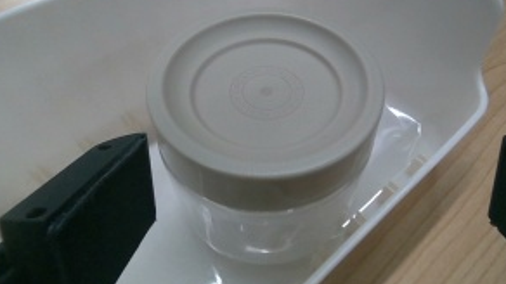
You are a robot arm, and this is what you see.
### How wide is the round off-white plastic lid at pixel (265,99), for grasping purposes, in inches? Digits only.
3.0

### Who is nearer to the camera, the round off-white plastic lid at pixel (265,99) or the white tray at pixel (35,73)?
round off-white plastic lid

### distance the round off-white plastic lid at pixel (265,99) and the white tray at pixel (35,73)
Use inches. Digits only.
4.2

